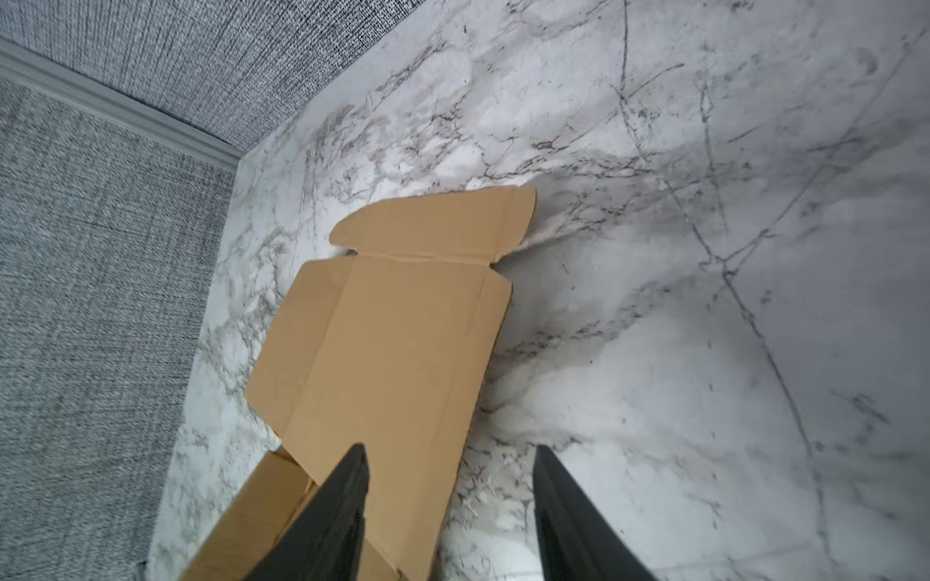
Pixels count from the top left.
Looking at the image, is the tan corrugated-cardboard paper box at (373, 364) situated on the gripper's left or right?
Left

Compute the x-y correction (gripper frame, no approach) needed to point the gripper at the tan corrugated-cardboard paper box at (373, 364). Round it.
Left by 0.05 metres; down by 0.04 metres

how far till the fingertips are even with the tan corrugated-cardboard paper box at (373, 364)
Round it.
0.09 metres

